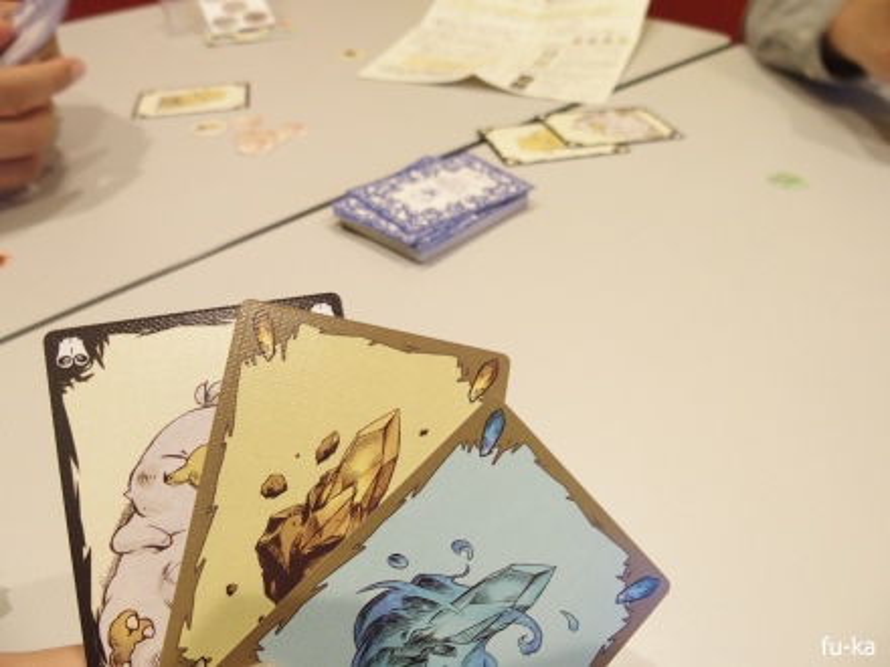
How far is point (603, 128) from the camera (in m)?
0.522
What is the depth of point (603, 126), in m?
0.522
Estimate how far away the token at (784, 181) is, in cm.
44.7
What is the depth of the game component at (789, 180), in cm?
44.7
